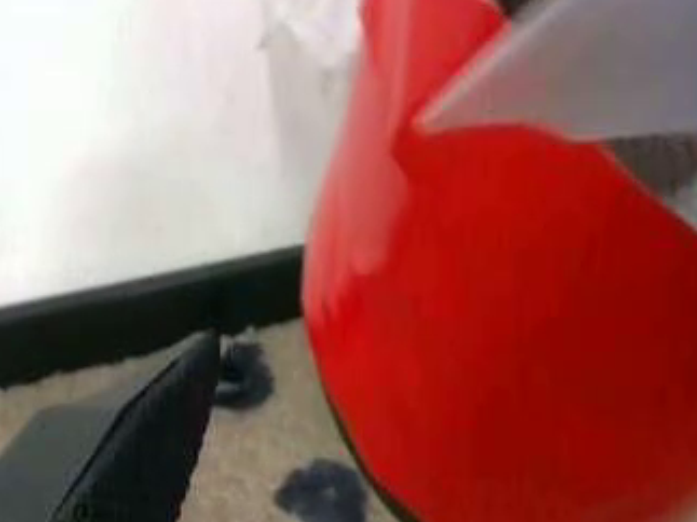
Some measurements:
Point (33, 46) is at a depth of 0.431 meters.
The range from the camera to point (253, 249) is 0.532 meters.
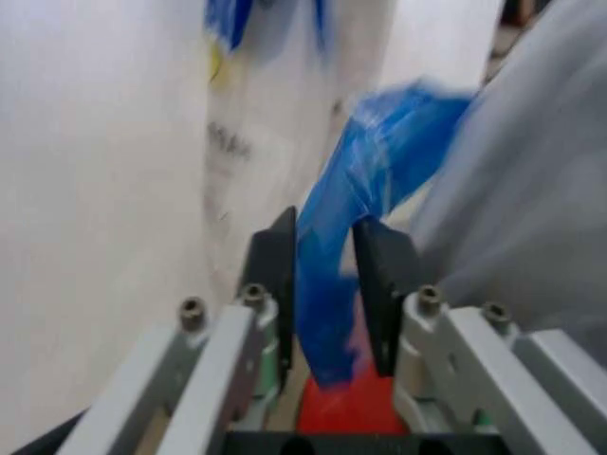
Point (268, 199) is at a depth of 0.315 meters.
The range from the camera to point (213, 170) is 0.347 meters.
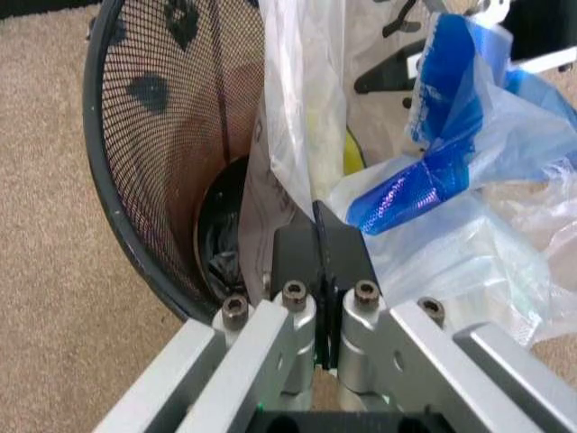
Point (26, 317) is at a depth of 0.338 meters.
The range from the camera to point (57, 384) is 0.326 meters.
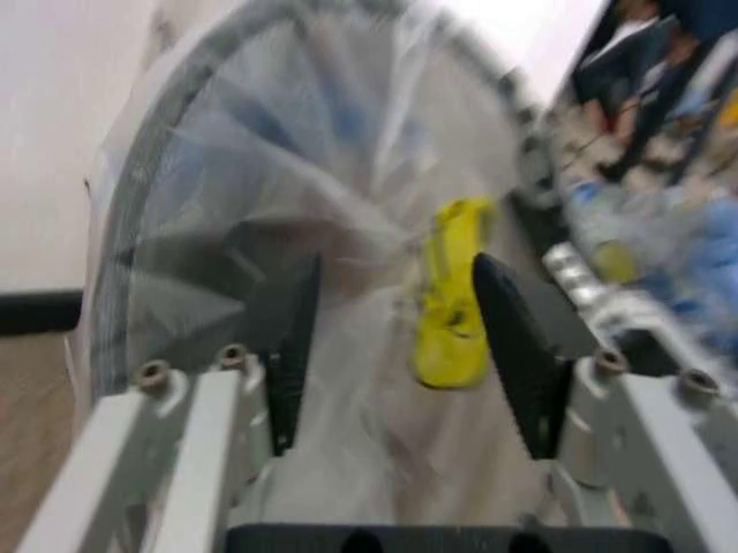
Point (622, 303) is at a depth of 0.190 meters.
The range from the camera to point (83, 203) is 0.398 meters.
